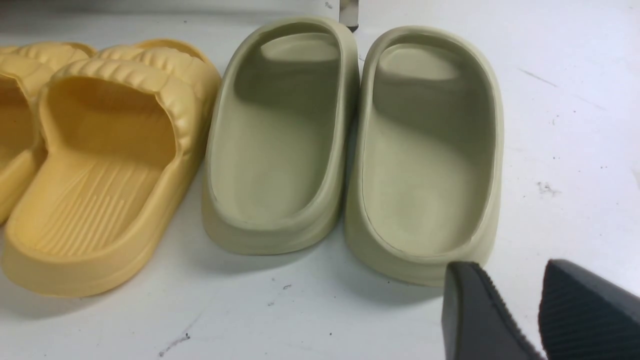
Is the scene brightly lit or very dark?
Brightly lit
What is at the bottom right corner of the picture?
Dark gripper fingers
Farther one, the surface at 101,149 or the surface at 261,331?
The surface at 101,149.
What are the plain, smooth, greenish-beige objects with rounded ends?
A pair of slippers
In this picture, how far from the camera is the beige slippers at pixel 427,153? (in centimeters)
28.7 centimetres.
